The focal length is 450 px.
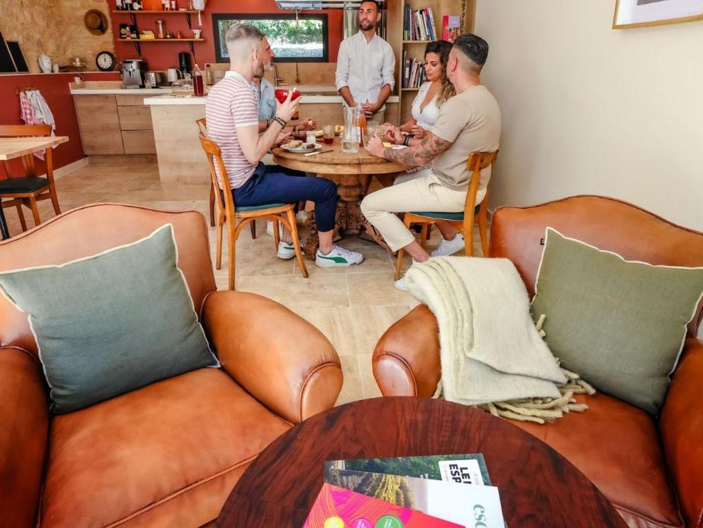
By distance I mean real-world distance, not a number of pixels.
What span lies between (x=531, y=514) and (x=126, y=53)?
730 centimetres

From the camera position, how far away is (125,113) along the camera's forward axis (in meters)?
5.88

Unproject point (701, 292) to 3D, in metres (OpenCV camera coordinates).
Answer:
(0.87, 0.07, 1.15)

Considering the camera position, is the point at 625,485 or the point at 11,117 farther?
the point at 11,117

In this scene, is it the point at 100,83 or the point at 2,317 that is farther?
the point at 100,83

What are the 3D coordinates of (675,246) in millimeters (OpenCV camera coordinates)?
(897, -54, 1263)

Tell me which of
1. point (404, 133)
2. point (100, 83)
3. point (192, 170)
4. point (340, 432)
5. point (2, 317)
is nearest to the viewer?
point (340, 432)

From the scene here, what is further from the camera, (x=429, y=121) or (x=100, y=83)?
(x=100, y=83)

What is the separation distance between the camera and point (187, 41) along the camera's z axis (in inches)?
242

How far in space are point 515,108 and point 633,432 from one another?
2.71 m

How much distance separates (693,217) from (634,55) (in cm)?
81

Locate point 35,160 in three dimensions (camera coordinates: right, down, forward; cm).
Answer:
(-241, -80, 332)

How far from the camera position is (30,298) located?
1097 millimetres

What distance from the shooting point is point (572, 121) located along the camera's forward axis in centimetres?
253

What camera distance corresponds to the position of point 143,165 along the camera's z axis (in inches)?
229

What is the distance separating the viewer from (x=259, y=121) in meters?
2.85

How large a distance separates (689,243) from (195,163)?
4005 mm

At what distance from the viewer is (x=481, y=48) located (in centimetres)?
224

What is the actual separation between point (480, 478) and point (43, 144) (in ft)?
9.91

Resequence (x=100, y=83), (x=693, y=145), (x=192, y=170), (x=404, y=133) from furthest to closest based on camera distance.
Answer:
1. (x=100, y=83)
2. (x=192, y=170)
3. (x=404, y=133)
4. (x=693, y=145)

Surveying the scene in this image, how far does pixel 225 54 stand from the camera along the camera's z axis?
6.24m

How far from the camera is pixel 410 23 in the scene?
4080mm

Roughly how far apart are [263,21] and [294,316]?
242 inches
